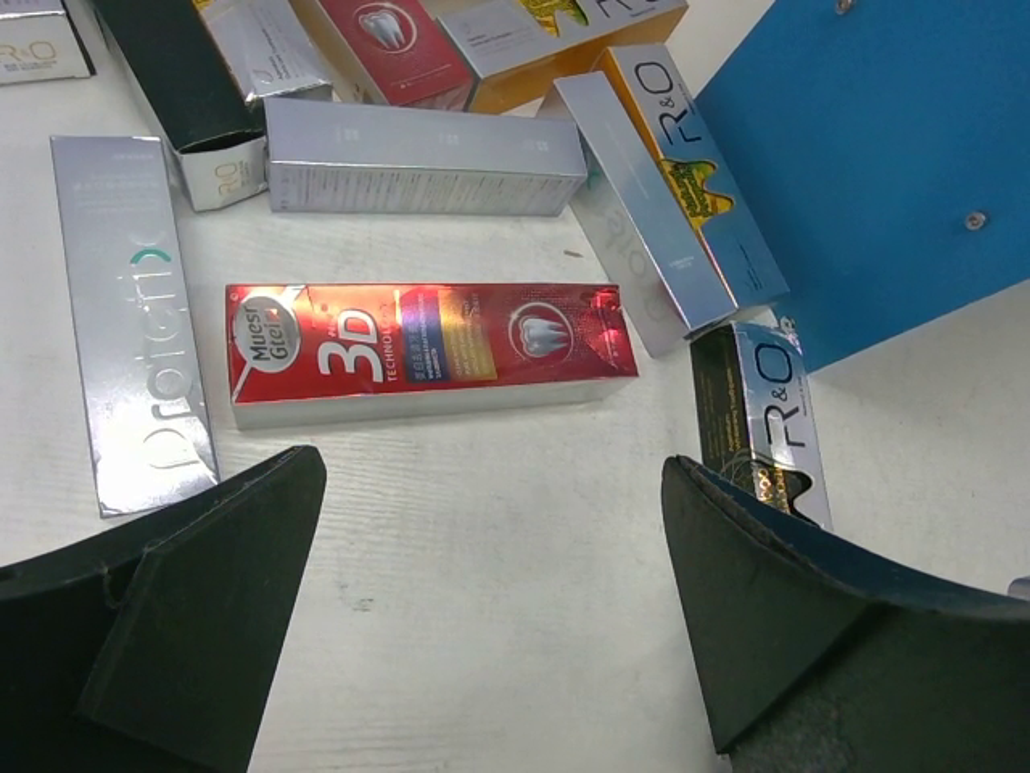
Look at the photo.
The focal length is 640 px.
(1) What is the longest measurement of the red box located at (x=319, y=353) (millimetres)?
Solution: Around 191 millimetres long.
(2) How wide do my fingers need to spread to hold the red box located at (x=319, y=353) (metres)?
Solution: Somewhere near 0.061 metres.
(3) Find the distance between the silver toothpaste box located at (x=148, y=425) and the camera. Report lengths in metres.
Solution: Looks like 0.248 metres.
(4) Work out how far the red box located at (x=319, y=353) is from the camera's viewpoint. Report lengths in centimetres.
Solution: It's roughly 27.7 centimetres from the lens.
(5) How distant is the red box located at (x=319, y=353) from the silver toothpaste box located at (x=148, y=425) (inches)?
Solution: roughly 2.9 inches
